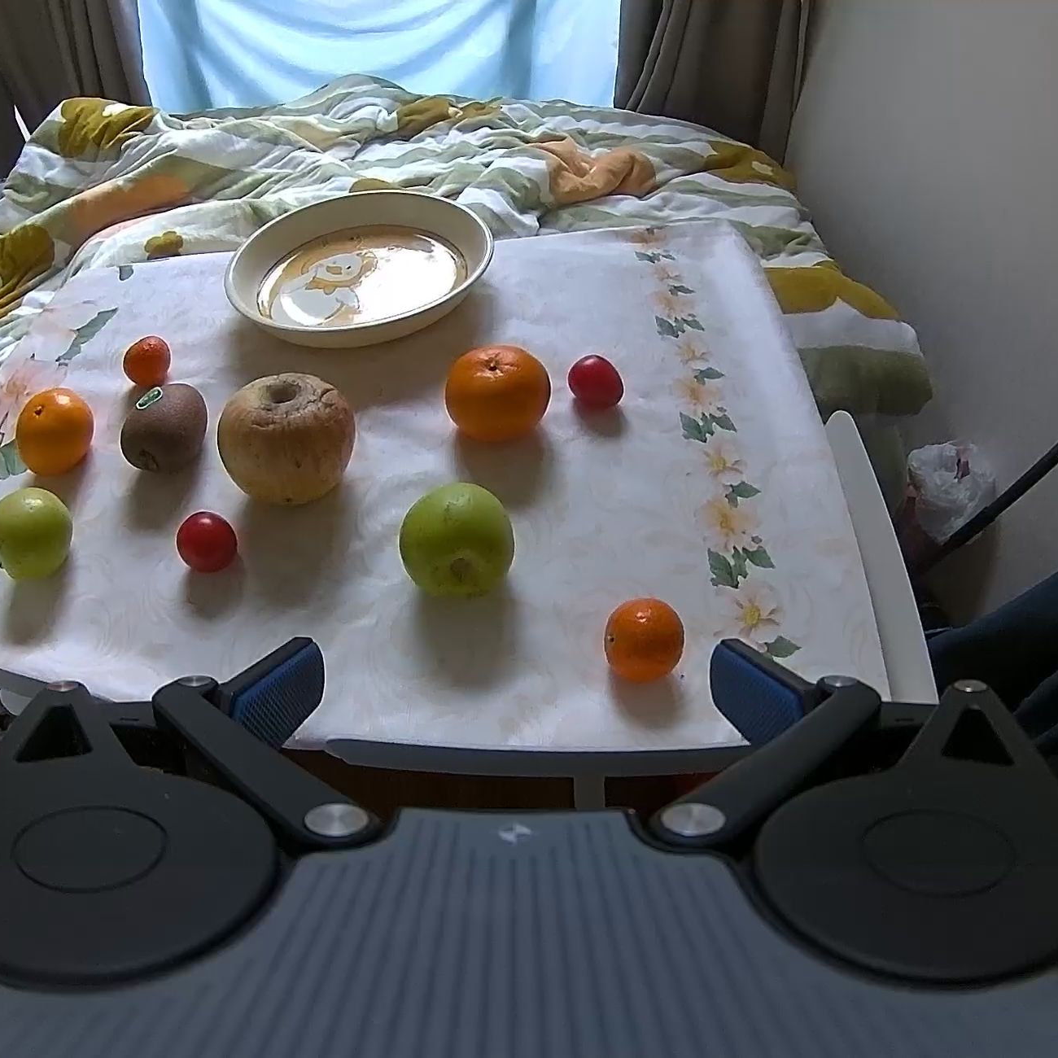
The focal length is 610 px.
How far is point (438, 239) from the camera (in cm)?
45.6
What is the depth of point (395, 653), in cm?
26.7
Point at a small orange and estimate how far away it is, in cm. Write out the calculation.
Location: (644, 639)
Endpoints: (644, 597), (644, 684)
Size in pixels = 684 - 597 = 87 px
Physical size ≈ 3.8 cm
Distance from the camera = focal length * physical size / size in pixels = 610 * 3.8 / 87 = 26.6 cm
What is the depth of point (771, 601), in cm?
28.7
